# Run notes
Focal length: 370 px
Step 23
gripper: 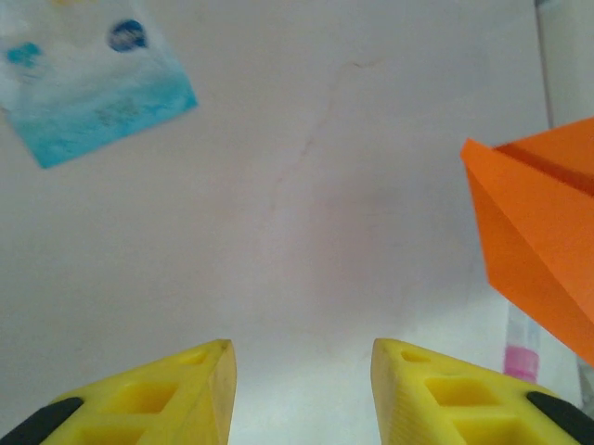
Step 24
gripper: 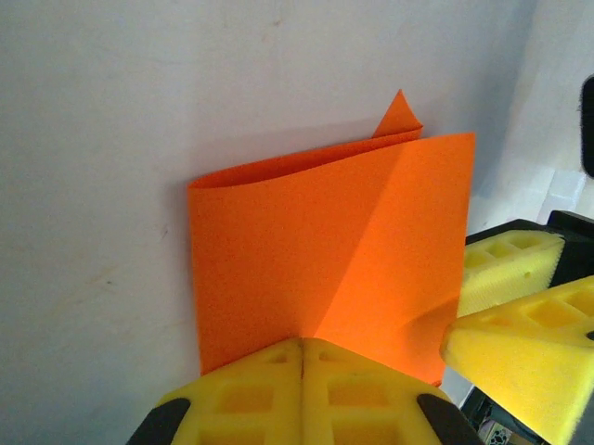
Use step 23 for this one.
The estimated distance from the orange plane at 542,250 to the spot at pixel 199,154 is 0.236 m.
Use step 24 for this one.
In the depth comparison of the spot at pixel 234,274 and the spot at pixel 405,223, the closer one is the spot at pixel 234,274.
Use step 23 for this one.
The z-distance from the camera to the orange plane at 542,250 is 0.243 m.
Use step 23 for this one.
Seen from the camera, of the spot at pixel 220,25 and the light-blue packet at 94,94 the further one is the spot at pixel 220,25.
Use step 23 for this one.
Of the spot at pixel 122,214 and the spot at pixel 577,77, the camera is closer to the spot at pixel 122,214.
